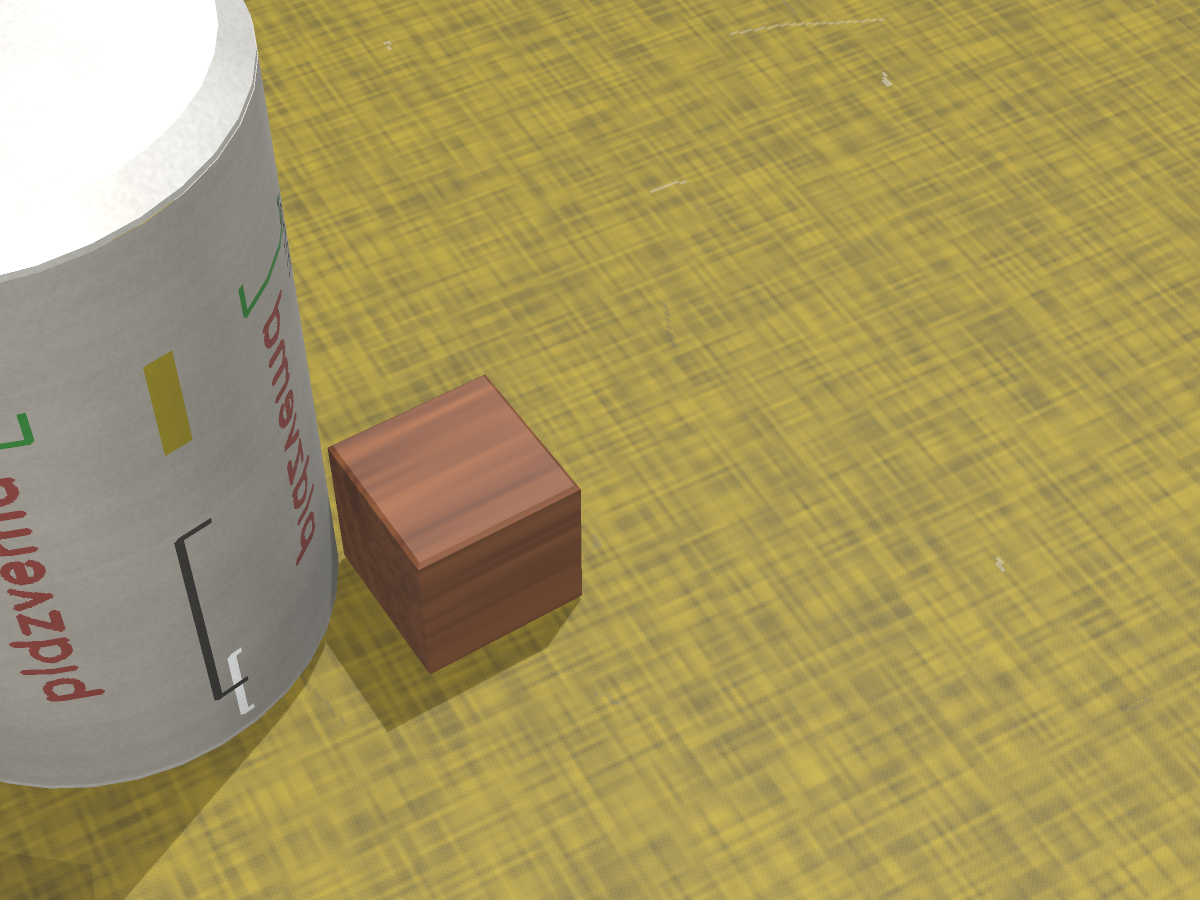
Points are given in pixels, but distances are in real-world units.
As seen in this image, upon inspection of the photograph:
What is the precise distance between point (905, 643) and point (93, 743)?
12.4 cm

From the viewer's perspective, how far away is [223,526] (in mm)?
272

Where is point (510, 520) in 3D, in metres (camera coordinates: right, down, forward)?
(-0.013, 0.010, 0.300)

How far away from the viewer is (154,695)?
285 millimetres

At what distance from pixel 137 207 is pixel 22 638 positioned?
7.1 cm

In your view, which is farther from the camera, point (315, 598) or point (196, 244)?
point (315, 598)

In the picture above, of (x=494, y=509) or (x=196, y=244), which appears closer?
(x=196, y=244)

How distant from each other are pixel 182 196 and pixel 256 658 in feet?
0.29

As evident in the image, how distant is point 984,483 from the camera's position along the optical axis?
1.116ft

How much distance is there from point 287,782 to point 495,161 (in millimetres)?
141

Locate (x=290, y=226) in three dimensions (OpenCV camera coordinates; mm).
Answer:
(-58, -42, 381)

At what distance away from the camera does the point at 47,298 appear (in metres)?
0.23

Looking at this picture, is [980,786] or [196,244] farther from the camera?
[980,786]

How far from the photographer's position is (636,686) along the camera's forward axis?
0.31 m

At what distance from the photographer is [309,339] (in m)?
0.36

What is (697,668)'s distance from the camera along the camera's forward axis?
0.32m

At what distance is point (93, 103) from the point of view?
0.23 meters

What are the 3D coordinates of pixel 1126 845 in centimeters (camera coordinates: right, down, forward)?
(7.6, 5.7, 29.6)

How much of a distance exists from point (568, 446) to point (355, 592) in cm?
4.6

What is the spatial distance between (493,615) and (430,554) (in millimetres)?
22

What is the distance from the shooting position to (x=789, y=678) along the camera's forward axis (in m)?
0.32
